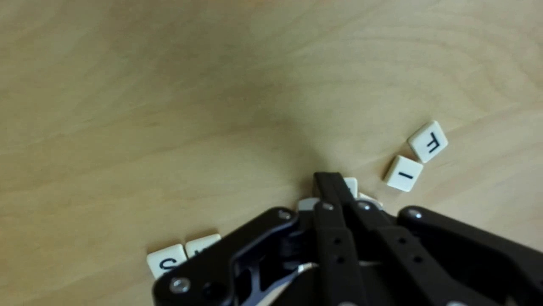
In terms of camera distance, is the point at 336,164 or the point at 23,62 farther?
the point at 336,164

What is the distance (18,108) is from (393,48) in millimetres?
170

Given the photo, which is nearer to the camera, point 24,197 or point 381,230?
point 381,230

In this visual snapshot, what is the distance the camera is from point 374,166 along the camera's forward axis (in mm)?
179

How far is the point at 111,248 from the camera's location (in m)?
0.155

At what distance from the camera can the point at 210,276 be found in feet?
0.292

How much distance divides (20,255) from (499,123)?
0.270 m

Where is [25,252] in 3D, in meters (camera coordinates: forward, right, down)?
(0.145, -0.116, 0.045)

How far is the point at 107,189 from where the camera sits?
0.145m

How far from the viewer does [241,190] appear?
6.40 inches

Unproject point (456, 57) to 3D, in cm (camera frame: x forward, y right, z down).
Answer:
(16.9, 9.9, -5.3)

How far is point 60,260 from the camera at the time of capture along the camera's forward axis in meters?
0.151

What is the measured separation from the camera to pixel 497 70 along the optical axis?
17.9 cm

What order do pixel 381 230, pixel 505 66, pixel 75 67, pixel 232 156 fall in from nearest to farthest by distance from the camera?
pixel 381 230, pixel 75 67, pixel 232 156, pixel 505 66

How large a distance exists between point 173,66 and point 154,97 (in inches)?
0.62

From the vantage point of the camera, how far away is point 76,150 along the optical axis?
0.445 feet

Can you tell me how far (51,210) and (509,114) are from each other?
0.256 metres
